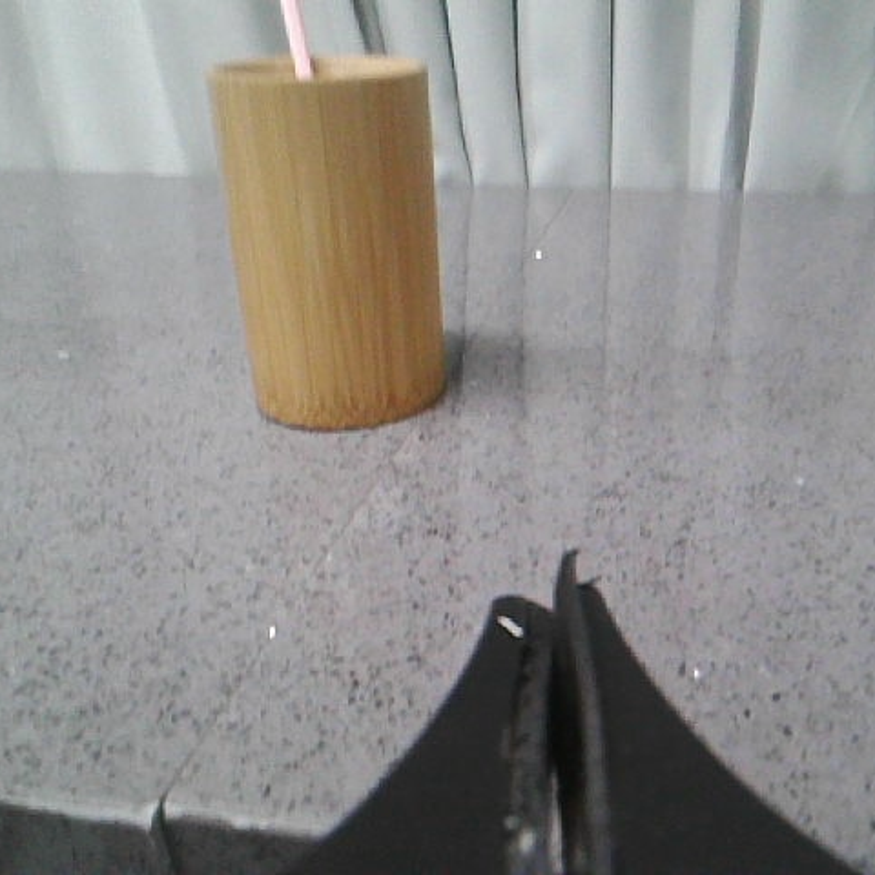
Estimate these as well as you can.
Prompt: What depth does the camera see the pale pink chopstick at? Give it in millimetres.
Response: approximately 356 mm

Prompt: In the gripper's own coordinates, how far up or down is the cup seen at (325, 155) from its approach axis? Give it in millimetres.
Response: 46 mm up

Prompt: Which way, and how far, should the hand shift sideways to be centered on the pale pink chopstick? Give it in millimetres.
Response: 96 mm to the left

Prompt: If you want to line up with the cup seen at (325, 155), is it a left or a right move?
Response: left

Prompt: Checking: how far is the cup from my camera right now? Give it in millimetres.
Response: approximately 311 mm

